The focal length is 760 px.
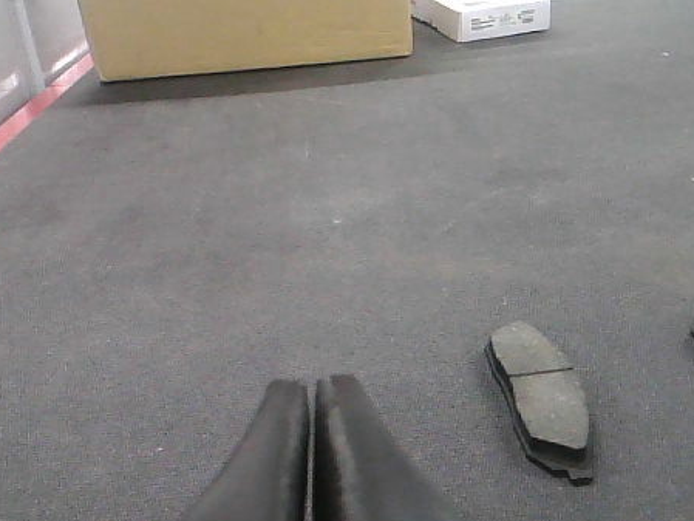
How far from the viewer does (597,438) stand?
1.174ft

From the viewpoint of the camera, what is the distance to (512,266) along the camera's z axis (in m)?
0.50

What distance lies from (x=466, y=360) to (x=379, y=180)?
0.28 meters

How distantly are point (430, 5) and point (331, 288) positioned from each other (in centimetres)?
85.9

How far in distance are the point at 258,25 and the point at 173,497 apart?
831 millimetres

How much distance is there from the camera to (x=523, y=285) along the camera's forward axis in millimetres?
483

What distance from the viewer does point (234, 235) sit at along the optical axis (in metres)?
0.58

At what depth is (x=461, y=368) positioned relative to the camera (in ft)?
1.34

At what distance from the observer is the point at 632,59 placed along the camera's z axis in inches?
37.43

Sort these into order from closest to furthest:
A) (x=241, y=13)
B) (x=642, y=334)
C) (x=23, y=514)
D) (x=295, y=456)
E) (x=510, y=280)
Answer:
(x=295, y=456)
(x=23, y=514)
(x=642, y=334)
(x=510, y=280)
(x=241, y=13)

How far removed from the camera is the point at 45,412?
40.3 centimetres

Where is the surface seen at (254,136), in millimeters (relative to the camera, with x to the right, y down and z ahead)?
(-99, -132, 802)

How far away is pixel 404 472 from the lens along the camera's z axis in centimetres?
8.9

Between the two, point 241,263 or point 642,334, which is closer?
point 642,334

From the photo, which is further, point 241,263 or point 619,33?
point 619,33

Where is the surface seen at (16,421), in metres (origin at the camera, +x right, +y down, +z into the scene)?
(-0.174, 0.085, 0.398)

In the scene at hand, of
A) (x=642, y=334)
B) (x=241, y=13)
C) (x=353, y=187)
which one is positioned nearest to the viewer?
(x=642, y=334)

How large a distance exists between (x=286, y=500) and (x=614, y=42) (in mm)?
1077

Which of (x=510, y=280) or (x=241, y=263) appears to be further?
(x=241, y=263)

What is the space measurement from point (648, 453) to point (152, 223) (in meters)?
0.41

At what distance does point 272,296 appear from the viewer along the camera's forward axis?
49.5cm

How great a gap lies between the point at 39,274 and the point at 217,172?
0.22 m

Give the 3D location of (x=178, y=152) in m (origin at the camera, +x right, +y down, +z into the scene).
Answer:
(-0.175, -0.112, 0.780)
